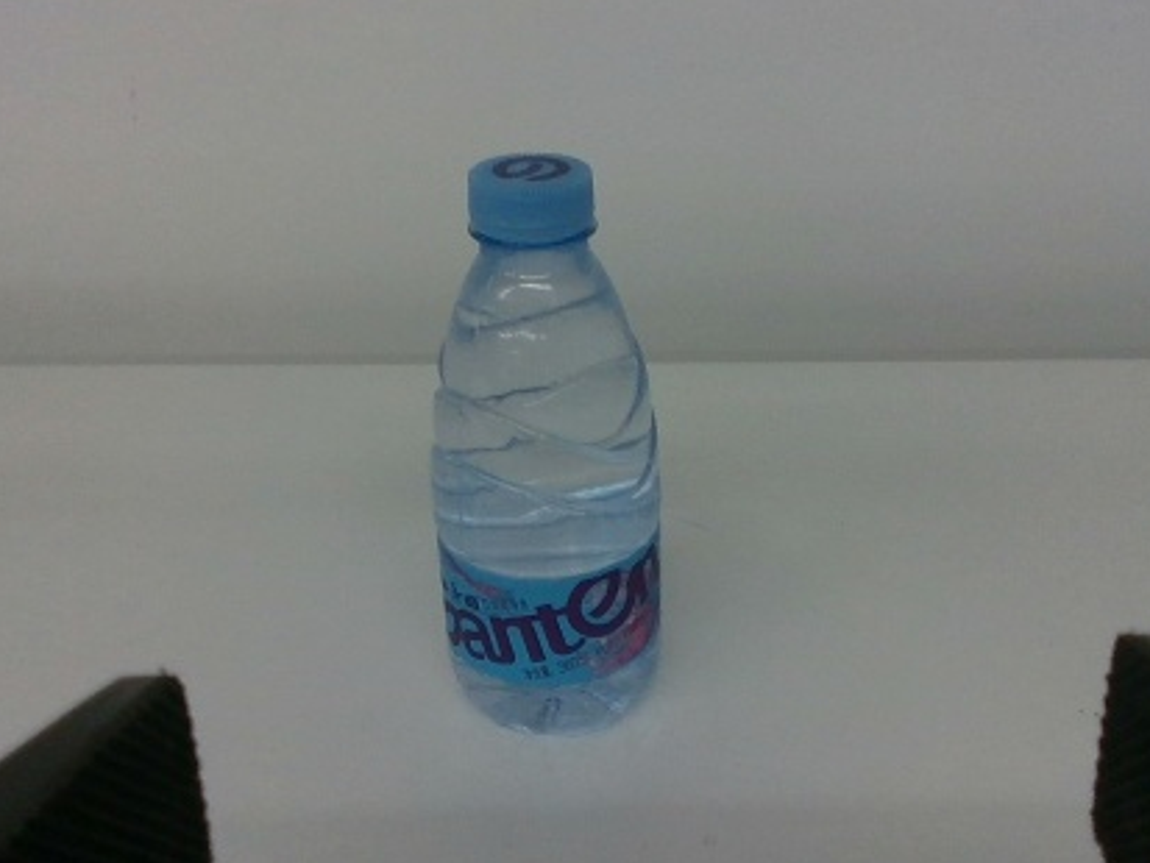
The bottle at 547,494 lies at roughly 32 centimeters from the camera.
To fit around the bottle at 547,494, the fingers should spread 6 centimeters.
